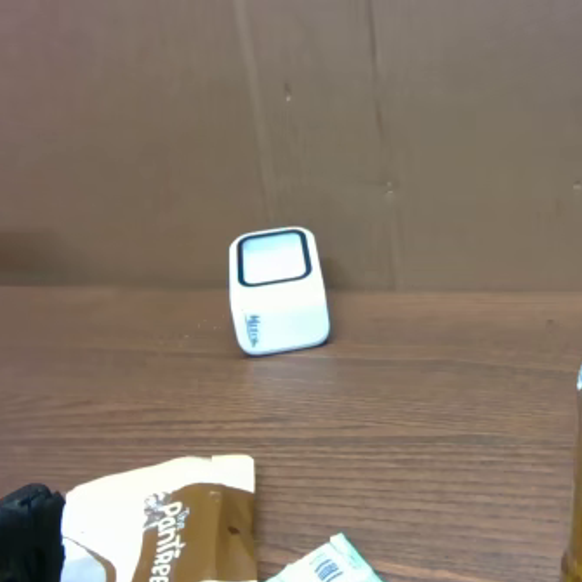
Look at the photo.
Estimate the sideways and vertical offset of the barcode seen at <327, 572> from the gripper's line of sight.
1.7 cm to the left, 17.0 cm down.

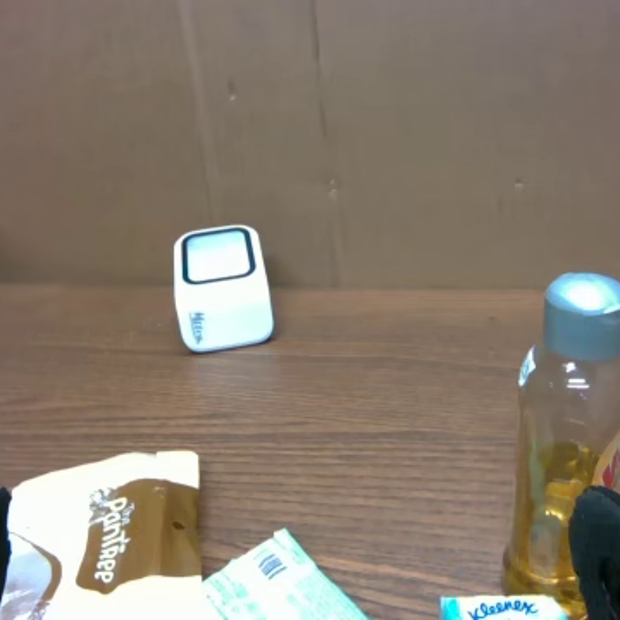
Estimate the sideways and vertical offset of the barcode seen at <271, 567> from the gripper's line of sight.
1.7 cm to the left, 17.0 cm down.

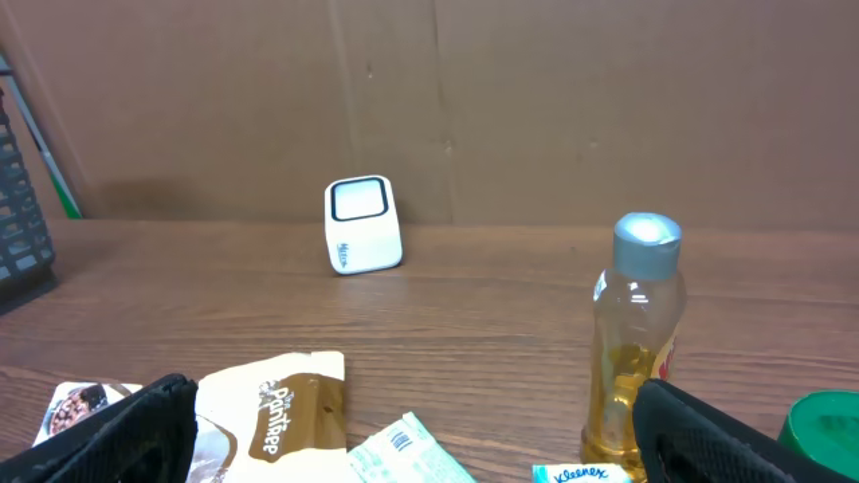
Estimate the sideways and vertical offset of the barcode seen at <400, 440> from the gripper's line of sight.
1.7 cm to the left, 17.0 cm down.

